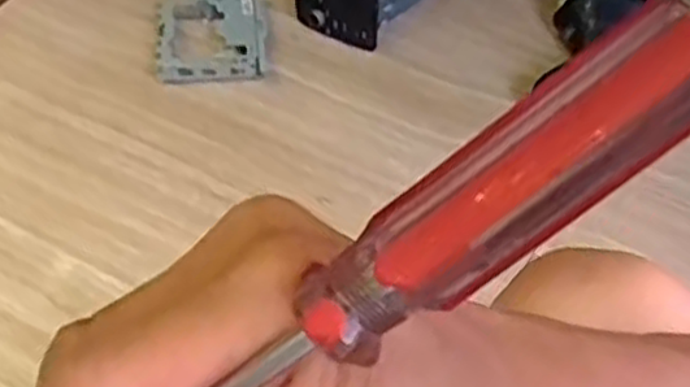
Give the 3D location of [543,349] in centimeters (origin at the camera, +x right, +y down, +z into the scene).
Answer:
(5.1, 4.0, 22.2)

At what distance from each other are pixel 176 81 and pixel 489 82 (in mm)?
384

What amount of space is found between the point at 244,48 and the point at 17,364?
0.468 meters

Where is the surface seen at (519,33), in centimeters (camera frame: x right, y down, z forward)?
(22.3, -20.2, 113.7)

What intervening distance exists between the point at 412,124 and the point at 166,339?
3.045 ft

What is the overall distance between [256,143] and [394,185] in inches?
7.05

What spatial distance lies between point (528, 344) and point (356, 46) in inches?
37.88

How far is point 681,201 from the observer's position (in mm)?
982

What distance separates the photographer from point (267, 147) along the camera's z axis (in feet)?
3.520

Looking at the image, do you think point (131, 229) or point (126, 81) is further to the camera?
point (126, 81)

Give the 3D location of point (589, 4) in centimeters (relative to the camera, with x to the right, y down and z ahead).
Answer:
(30.0, -22.9, 109.2)

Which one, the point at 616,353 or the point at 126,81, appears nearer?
the point at 616,353

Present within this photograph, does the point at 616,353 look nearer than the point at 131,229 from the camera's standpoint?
Yes

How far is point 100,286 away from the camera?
938mm

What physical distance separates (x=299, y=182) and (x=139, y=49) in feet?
0.927

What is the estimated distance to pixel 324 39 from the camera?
1.164 metres

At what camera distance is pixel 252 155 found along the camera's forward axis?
3.487ft

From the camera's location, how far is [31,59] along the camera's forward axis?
3.770ft

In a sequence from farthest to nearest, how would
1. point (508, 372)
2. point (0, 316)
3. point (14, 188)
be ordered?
point (14, 188)
point (0, 316)
point (508, 372)

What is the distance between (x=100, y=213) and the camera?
100.9cm

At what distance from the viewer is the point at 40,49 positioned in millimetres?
1163

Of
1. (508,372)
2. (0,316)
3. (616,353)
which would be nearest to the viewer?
(508,372)

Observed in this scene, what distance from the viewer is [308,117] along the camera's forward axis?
109.4 cm
